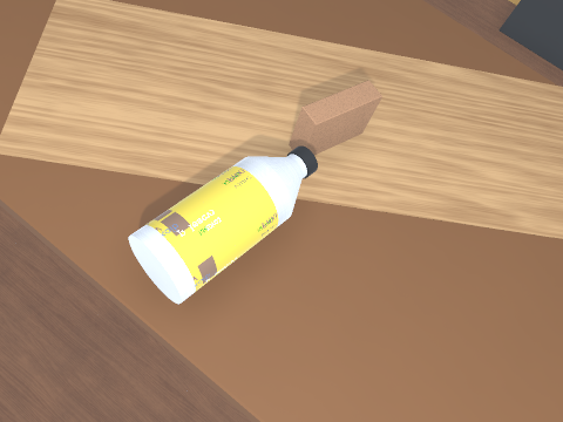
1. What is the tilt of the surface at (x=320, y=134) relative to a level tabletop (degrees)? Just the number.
90
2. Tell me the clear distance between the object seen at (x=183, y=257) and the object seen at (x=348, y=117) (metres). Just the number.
0.016
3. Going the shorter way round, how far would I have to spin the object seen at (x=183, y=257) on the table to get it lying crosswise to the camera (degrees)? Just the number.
44
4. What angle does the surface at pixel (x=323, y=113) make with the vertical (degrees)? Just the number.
89
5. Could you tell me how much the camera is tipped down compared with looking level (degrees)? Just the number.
60
